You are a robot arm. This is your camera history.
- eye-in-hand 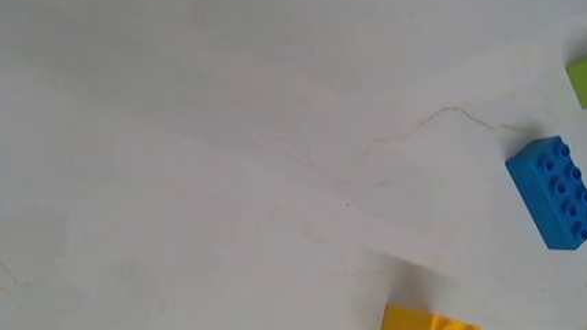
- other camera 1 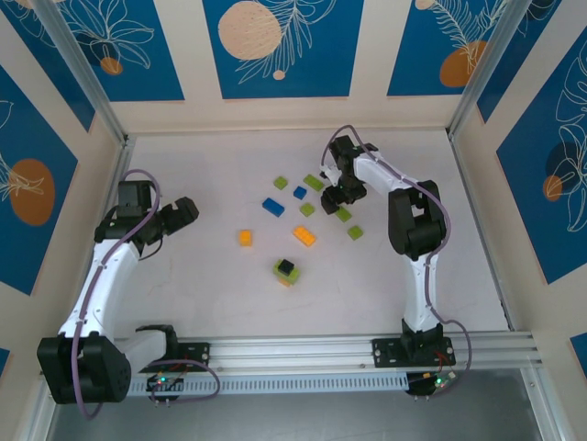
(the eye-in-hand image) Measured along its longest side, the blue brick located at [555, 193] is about 6.8 cm.
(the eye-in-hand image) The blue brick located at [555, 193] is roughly 3.6 cm across.
